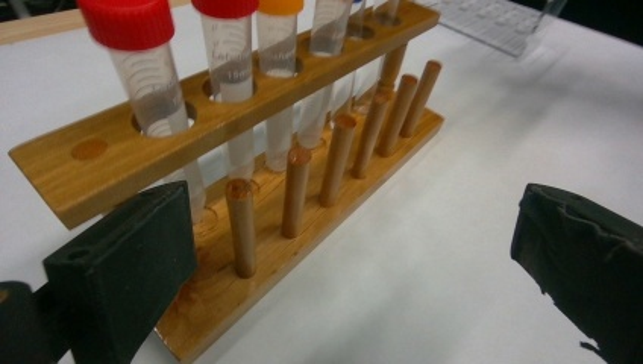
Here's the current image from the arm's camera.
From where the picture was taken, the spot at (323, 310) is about 16.6 centimetres away.
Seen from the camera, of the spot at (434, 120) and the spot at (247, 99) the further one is the spot at (434, 120).
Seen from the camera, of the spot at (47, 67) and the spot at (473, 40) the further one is the spot at (473, 40).
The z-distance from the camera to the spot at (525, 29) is 40.7 centimetres.
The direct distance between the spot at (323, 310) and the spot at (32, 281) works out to 14.3 centimetres.
